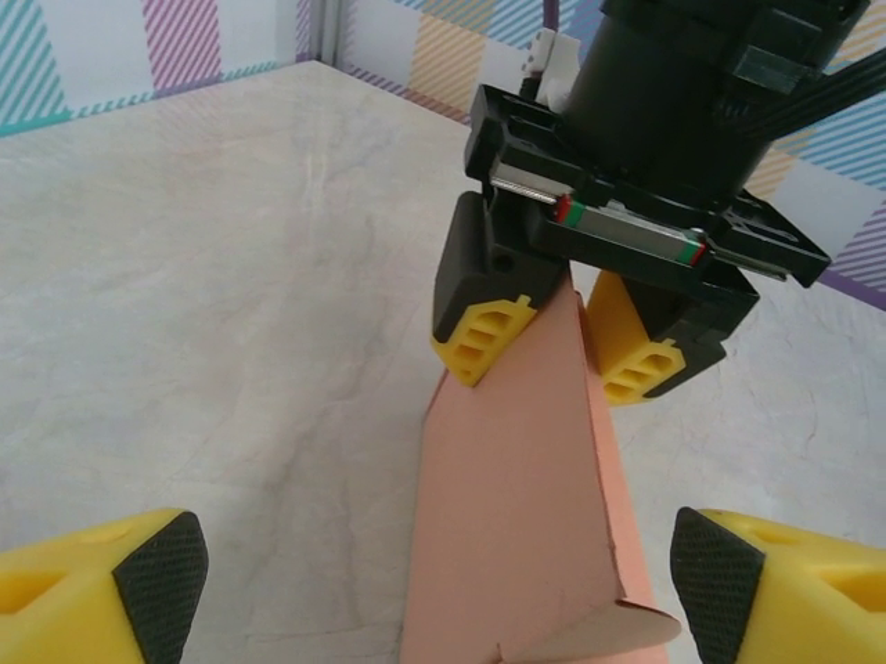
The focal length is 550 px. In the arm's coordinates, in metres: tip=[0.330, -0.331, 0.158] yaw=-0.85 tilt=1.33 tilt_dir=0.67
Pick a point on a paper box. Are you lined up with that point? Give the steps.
Paper box: at (512, 484)
Going straight down, the gripper lands: below the image
Offset right in the image ≈ 0.027 m
Offset up in the image ≈ 0.037 m
Image right, in the arm's axes = (cos(yaw), sin(yaw)) = (cos(-0.85), sin(-0.85)) = (0.660, -0.751)
Image up, in the arm's axes = (-sin(yaw), cos(yaw)) = (0.751, 0.660)
Move = offset right · image right + offset up · image up = 0.027 · (0.660, -0.751) + 0.037 · (0.751, 0.660) = (0.046, 0.004) m
Target = tip + move = (0.330, -0.331) + (0.046, 0.004) = (0.376, -0.327) m
Distance to move = √(0.046² + 0.004²) = 0.046 m
Lined up (within 0.02 m)? 0.046 ≥ 0.02, so no
